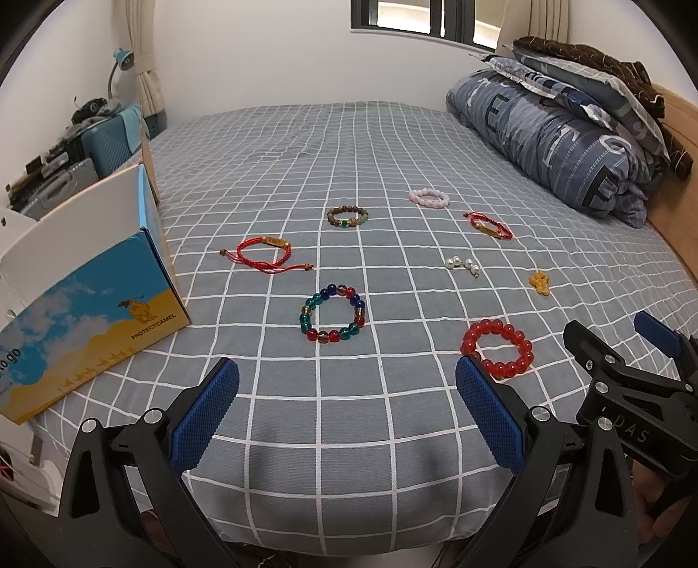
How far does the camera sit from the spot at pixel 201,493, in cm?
About 12.3 centimeters.

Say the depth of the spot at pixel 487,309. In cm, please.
I'd say 25.2 centimeters.

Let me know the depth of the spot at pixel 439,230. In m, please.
Around 0.351 meters.

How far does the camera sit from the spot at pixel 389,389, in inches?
About 7.5 inches.

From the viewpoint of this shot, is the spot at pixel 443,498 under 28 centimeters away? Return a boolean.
True

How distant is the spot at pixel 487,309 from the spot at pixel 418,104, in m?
I get 1.160 meters.

